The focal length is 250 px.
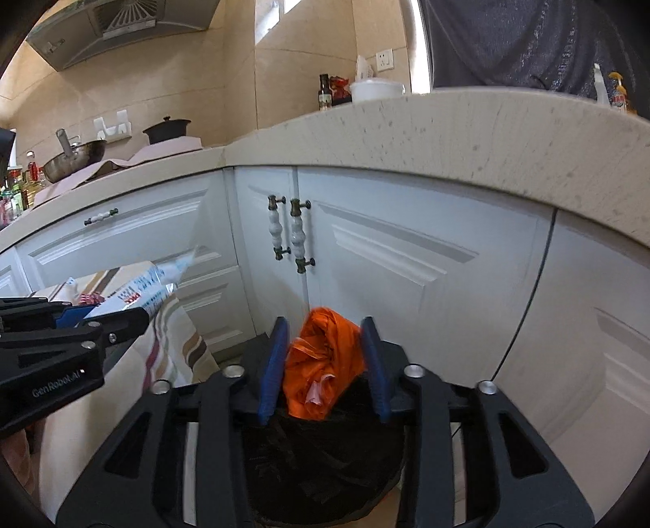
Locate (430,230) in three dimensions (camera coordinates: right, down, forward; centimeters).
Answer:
(9.1, -2.8, 20.2)

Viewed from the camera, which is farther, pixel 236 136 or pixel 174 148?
pixel 236 136

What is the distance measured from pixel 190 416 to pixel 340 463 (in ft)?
1.166

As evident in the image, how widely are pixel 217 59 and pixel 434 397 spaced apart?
1.480 meters

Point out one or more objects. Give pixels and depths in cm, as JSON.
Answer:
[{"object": "bin", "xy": [325, 459], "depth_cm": 30.5}, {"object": "orange bag", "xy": [321, 365], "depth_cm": 11.5}]

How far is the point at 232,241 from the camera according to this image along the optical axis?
2.502 ft

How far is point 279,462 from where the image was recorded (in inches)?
12.24

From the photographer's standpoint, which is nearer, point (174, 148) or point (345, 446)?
point (345, 446)

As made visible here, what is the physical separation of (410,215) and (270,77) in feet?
2.596

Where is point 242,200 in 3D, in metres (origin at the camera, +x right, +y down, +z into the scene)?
(-0.235, -0.176, 0.671)

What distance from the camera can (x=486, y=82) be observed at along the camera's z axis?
484 millimetres

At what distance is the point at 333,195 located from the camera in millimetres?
306

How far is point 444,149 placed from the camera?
0.448 ft

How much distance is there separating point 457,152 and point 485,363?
0.179 m

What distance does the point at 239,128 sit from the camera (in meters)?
0.883

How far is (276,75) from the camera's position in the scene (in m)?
0.677

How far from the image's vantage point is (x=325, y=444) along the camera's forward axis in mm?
332

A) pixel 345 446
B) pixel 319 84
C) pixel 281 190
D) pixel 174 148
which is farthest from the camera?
pixel 319 84
